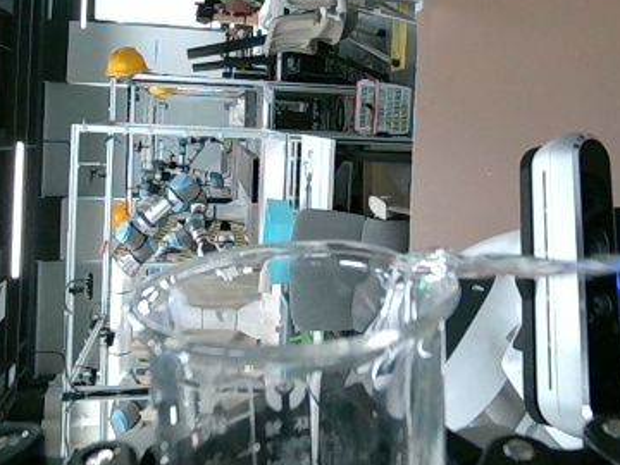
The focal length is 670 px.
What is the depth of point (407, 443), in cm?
10.8
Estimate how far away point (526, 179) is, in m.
0.282
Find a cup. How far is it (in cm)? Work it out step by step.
Location: (302, 422)
Edges: (152, 396), (443, 396)
Span in the image = 443 − 152 = 291 px
Real span ≈ 4.8 cm
Distance from the camera = focal length × real span / span in the image = 670 × 4.8 / 291 = 11.1 cm
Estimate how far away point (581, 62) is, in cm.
81.7
